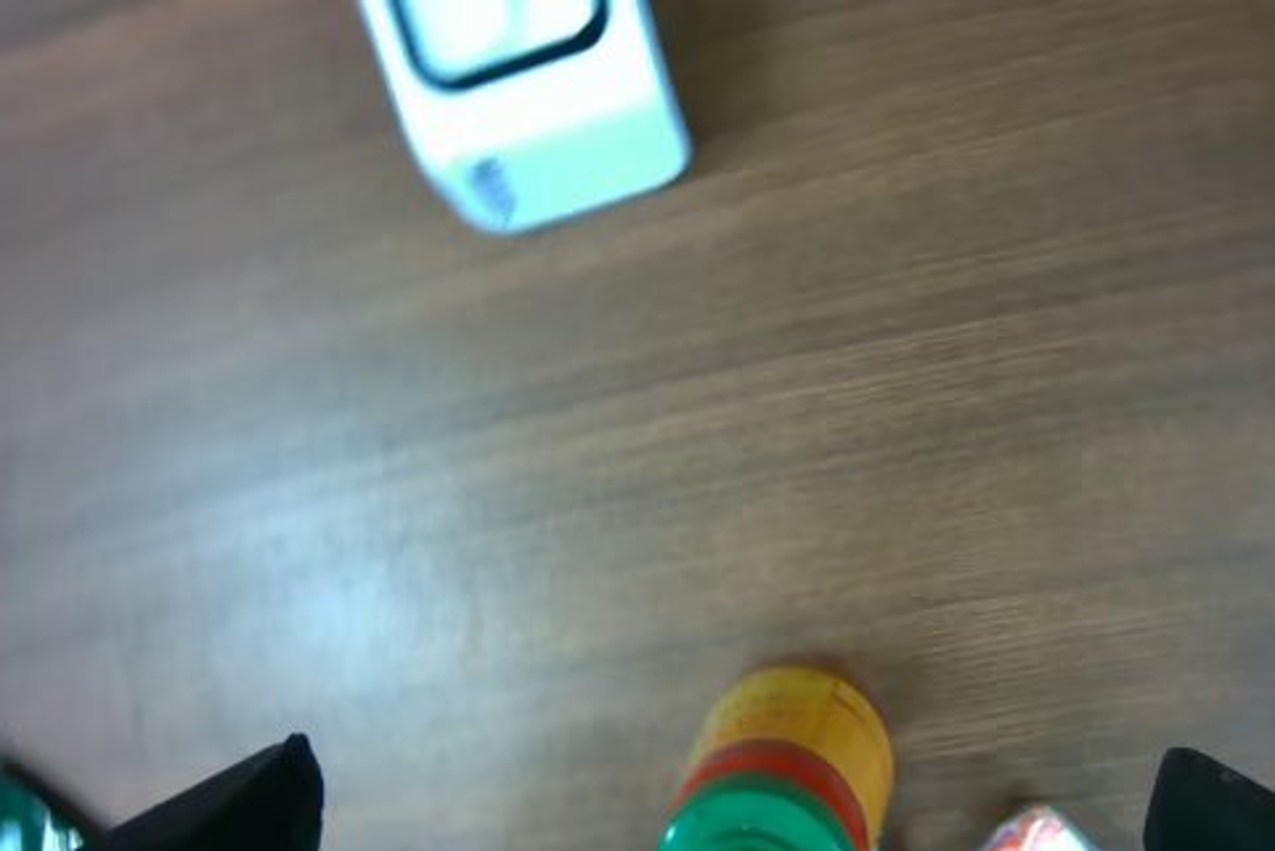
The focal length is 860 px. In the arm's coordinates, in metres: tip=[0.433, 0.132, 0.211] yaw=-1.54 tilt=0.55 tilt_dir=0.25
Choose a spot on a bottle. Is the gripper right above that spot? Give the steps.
Bottle: pixel (775, 831)
Where the gripper would land: (817, 635)
Error right in the picture ≈ -0.002 m
Error up in the picture ≈ -0.026 m
Picture right, in the arm's axes = (cos(yaw), sin(yaw)) = (cos(-1.54), sin(-1.54)) = (0.031, -1.000)
Picture up, in the arm's axes = (-sin(yaw), cos(yaw)) = (1.000, 0.031)
Move = error right × picture right + error up × picture up = -0.002 × (0.031, -1.000) + (-0.026) × (1.000, 0.031) = (-0.026, 0.001) m
Goal = tip + move = (0.433, 0.132) + (-0.026, 0.001) = (0.407, 0.133) m
Distance to move = √((-0.026)² + 0.001²) = 0.026 m
Lined up (within 0.02 m)? 0.026 ≥ 0.02, so no
